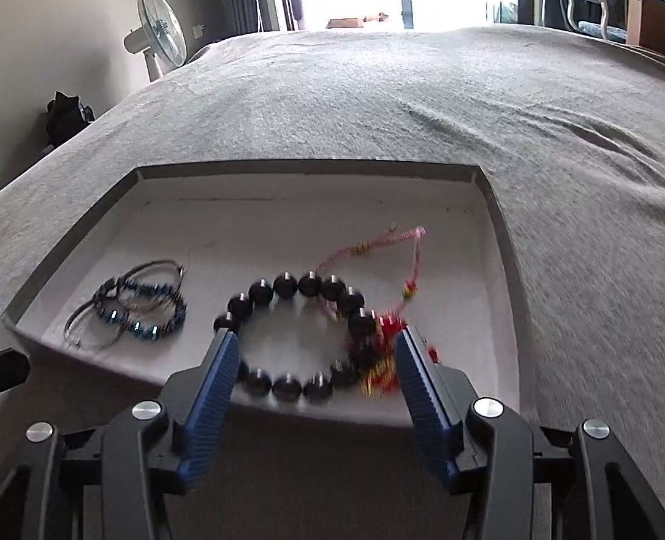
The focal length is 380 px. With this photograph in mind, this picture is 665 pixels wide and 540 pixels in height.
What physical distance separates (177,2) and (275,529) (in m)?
2.461

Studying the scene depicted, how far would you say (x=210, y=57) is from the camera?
77.3cm

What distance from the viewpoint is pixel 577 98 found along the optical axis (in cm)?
42.7

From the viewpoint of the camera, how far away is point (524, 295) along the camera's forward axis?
0.164m

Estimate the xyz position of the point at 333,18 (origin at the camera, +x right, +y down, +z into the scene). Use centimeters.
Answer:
(2.8, -197.4, 250.4)

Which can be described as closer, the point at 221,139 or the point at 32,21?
the point at 221,139

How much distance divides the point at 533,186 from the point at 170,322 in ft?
0.962

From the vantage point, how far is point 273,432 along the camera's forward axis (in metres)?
0.158

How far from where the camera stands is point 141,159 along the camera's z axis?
1.298ft

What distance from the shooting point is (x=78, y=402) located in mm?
170

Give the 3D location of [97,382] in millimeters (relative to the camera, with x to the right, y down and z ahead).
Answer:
(-129, 65, 174)

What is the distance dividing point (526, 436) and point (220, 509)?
0.131m

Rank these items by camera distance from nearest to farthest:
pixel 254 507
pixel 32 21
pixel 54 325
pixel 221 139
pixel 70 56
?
1. pixel 254 507
2. pixel 54 325
3. pixel 221 139
4. pixel 32 21
5. pixel 70 56

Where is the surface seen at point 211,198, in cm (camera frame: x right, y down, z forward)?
(-10.4, -6.0, 30.8)

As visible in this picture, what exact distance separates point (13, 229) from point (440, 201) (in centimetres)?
44.5

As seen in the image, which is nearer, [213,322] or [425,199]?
[213,322]

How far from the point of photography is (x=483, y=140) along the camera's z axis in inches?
13.61

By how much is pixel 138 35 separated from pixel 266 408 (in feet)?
6.161

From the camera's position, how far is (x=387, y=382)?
0.174m

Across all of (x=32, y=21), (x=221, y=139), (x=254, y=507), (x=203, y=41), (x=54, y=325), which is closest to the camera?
(x=254, y=507)

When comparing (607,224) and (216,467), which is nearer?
(216,467)

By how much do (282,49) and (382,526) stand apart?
85.2cm

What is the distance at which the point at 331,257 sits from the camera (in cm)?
24.6
